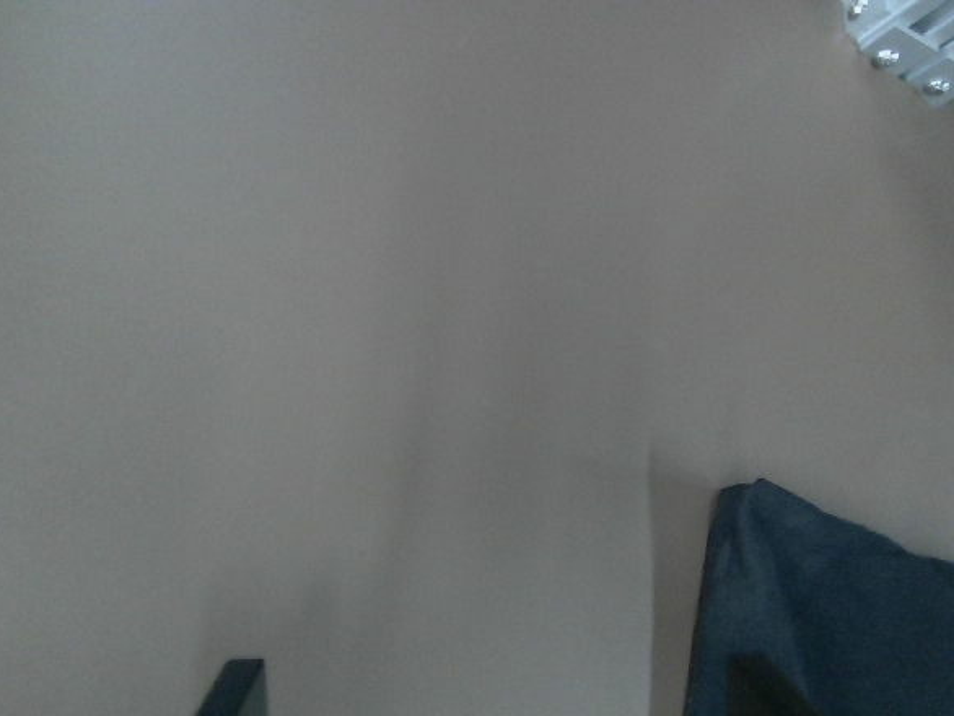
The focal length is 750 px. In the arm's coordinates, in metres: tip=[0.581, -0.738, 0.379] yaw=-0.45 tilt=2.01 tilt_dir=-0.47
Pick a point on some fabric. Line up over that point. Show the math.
Fabric: pixel (808, 589)
Where the gripper would land: (495, 663)
Gap right in the picture ≈ 0.143 m
Gap up in the picture ≈ 0.022 m
Picture right, in the arm's axes = (cos(yaw), sin(yaw)) = (cos(-0.45), sin(-0.45)) = (0.900, -0.435)
Picture up, in the arm's axes = (-sin(yaw), cos(yaw)) = (0.435, 0.900)
Move = gap right * picture right + gap up * picture up = 0.143 * (0.900, -0.435) + 0.022 * (0.435, 0.900) = (0.138, -0.042) m
New position = tip + move = (0.581, -0.738) + (0.138, -0.042) = (0.719, -0.780) m
Length of the move = sqrt(0.138^2 + (-0.042)^2) = 0.144 m
Lined up before moving (within 0.02 m)? 0.144 >= 0.02, so no
